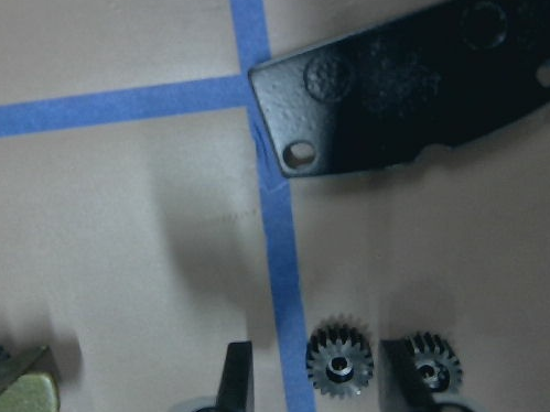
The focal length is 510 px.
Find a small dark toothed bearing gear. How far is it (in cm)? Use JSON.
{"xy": [340, 356], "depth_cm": 16.9}
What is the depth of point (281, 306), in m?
0.17
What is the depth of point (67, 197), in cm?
16.9
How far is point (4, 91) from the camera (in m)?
0.16
